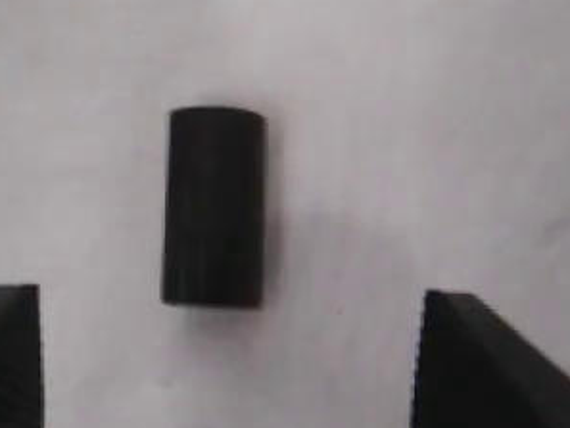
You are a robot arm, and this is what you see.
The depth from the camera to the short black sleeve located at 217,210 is 6.0 in.
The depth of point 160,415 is 6.4 in.
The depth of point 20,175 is 6.7 in.
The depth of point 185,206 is 6.0 in.
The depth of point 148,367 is 6.5 in.
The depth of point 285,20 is 6.5 in.
